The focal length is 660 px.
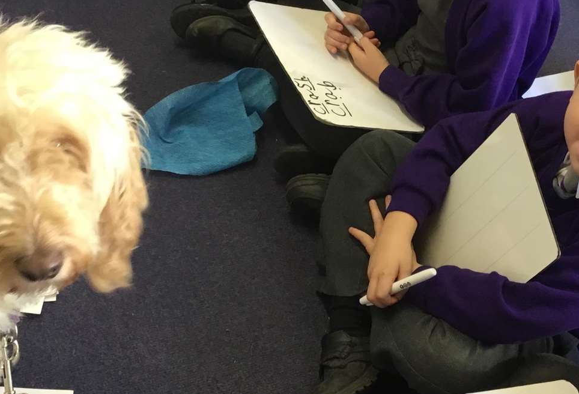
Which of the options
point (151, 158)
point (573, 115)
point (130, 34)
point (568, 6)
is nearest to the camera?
point (573, 115)

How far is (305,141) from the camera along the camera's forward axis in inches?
68.7

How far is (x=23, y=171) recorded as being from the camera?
0.77 metres

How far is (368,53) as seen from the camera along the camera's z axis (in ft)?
5.65

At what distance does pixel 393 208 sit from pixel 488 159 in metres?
0.22

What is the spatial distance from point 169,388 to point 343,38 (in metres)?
1.00

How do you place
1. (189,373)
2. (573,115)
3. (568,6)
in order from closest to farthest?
(573,115), (189,373), (568,6)

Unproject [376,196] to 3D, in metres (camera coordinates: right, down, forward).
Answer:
(0.20, 0.00, 1.51)

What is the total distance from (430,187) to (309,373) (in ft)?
1.59

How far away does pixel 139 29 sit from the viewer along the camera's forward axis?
2.03 metres

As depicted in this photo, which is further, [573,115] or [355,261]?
[355,261]

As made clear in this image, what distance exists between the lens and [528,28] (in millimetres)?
1483

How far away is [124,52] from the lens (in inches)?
76.9

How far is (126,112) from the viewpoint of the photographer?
0.89 meters

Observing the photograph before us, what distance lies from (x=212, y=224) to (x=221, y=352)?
350 mm

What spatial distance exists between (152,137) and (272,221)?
40cm

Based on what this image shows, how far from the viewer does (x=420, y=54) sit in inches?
67.7

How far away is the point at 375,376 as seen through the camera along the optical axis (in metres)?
1.37

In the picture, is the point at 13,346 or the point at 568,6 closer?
the point at 13,346

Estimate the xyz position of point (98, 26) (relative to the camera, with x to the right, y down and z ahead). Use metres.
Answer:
(-0.59, -0.52, 2.00)

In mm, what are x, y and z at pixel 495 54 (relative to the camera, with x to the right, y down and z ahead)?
(442, -305, 1463)

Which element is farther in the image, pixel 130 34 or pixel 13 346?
pixel 130 34

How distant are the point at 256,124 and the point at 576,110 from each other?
90 cm
